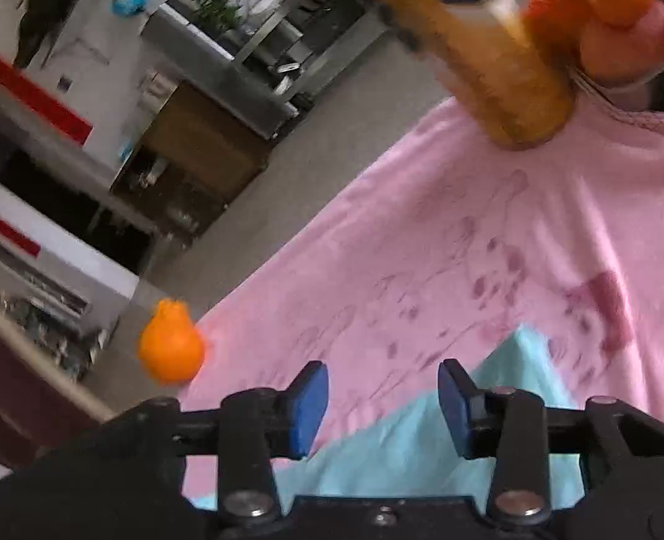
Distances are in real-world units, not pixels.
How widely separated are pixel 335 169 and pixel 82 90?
177.2cm

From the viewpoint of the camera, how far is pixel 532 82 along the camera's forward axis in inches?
11.50

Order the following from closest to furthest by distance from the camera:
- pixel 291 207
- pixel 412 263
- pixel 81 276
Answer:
pixel 412 263
pixel 291 207
pixel 81 276

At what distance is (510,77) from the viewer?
290 millimetres

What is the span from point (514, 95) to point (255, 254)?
1.533m

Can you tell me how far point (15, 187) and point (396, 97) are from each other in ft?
10.869

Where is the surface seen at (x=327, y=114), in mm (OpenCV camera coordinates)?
(-29, -694, 1985)

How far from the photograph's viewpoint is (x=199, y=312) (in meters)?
1.977

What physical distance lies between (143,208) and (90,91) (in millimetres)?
777

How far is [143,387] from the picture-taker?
2.168m

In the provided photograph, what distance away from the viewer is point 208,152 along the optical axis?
2.213 m

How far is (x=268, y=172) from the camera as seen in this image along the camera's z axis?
86.72 inches

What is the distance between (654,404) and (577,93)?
9.85 inches

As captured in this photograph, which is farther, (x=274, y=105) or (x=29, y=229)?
(x=29, y=229)

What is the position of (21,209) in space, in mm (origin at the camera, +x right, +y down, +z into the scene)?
(-2504, -464, 3052)

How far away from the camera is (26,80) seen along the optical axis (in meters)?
2.177

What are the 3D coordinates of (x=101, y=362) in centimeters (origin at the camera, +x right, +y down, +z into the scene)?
(-193.4, 76.1, 344.0)

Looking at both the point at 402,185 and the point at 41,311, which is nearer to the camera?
the point at 402,185

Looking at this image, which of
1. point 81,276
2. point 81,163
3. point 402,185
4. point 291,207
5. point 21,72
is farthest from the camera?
point 81,276

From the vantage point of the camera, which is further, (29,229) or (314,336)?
(29,229)

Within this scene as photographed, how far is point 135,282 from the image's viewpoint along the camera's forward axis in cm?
360.7

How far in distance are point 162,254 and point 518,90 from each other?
3.278 m

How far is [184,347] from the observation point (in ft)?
1.895
